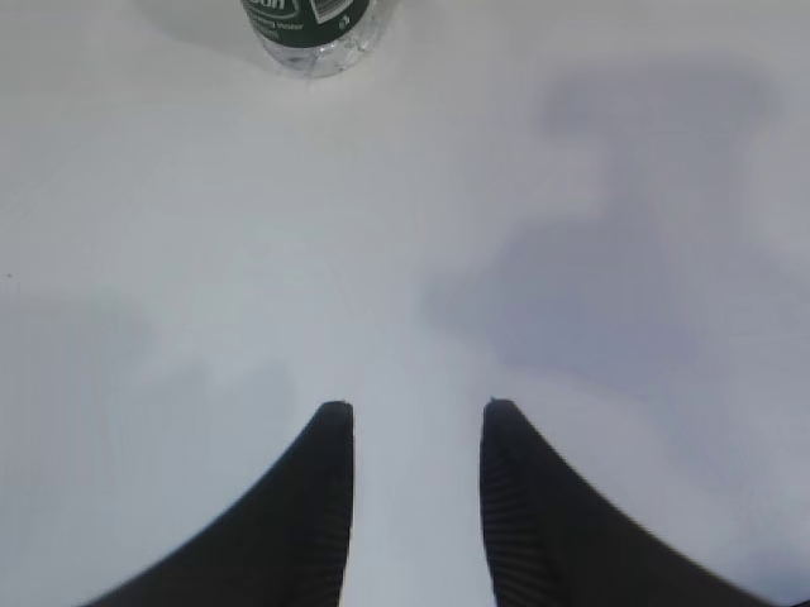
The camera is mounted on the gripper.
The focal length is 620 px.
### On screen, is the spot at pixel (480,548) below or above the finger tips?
In the picture, the spot at pixel (480,548) is below the finger tips.

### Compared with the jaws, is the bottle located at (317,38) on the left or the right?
The bottle located at (317,38)? left.

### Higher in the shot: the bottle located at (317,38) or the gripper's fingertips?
In the shot, the bottle located at (317,38) appears higher than the gripper's fingertips.

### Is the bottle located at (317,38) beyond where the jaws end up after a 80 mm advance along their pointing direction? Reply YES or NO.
YES

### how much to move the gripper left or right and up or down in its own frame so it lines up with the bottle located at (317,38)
Move the gripper 42 mm left and 74 mm up.

